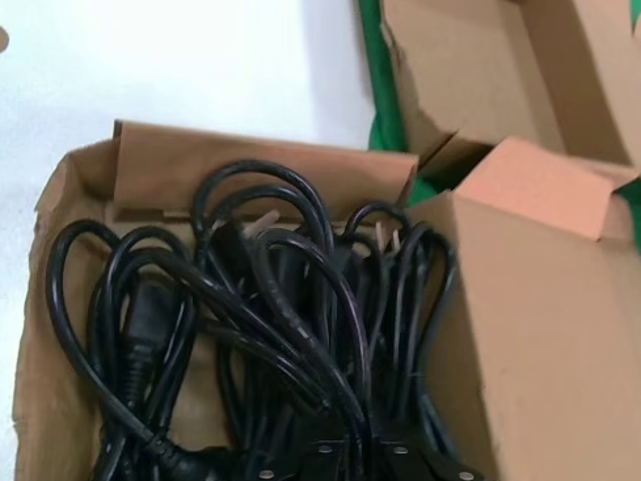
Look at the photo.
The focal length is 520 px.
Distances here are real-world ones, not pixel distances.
> Distance from the spot at pixel [146, 163] to the spot at pixel [93, 290]?
Roughly 69 millimeters.
> Need depth of the spot at pixel [41, 479] from the camera.
Roughly 207 millimeters.
> Range to the spot at pixel [92, 114]?
Roughly 308 millimeters.
